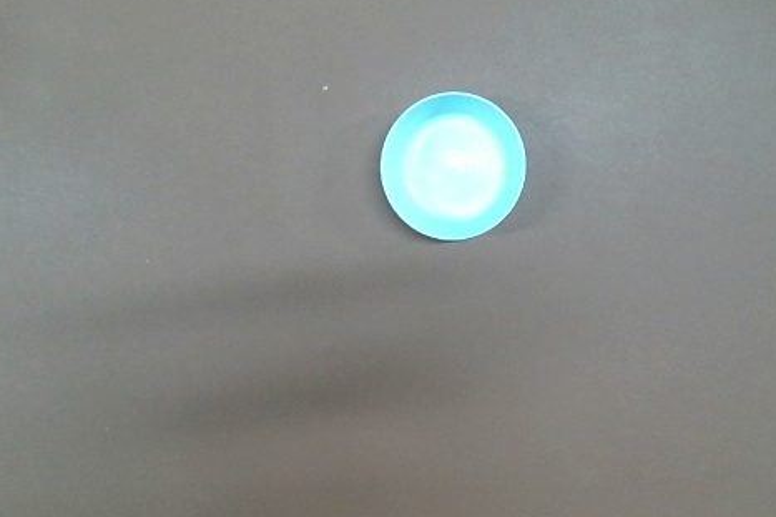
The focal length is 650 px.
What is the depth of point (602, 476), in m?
0.62
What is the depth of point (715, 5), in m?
0.53
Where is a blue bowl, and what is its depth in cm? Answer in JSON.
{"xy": [452, 168], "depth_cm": 57.0}
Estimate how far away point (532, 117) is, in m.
0.56
